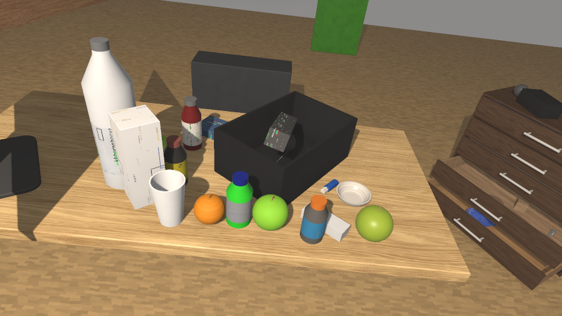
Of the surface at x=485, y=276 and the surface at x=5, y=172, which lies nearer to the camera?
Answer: surface at x=5, y=172
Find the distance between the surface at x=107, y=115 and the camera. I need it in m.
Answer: 0.663
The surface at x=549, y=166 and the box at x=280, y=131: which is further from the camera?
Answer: surface at x=549, y=166
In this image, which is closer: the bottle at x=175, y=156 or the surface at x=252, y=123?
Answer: bottle at x=175, y=156
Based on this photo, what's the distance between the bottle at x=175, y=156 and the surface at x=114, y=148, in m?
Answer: 0.119
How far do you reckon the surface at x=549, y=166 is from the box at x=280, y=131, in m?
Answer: 1.445
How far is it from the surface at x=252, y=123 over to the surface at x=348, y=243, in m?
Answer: 0.371
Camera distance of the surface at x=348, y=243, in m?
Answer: 0.713
